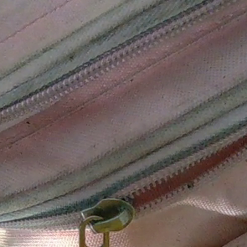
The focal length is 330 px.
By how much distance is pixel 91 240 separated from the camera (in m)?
0.092

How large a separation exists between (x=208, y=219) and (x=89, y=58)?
62 mm

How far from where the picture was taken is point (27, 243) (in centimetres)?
10.6

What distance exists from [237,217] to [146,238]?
1.14 inches

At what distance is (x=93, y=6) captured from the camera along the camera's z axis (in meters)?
0.099

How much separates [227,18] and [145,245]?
0.071 meters

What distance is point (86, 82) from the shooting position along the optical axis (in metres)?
0.096

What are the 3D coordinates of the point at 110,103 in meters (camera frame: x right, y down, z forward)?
(-0.004, -0.006, 0.100)

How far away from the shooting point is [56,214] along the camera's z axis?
9.5cm

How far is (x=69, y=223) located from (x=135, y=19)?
0.202 feet

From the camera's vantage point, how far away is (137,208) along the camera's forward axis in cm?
9.7

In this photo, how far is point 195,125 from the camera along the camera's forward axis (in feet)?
0.297

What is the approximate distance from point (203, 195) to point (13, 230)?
6.4 cm

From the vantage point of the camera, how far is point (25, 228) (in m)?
0.100

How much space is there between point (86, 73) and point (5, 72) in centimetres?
2.7

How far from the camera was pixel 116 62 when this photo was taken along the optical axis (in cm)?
9.3

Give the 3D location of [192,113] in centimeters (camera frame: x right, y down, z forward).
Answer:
(1.8, -0.3, 9.1)

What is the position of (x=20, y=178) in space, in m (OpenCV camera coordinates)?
(-0.032, 0.017, 0.099)
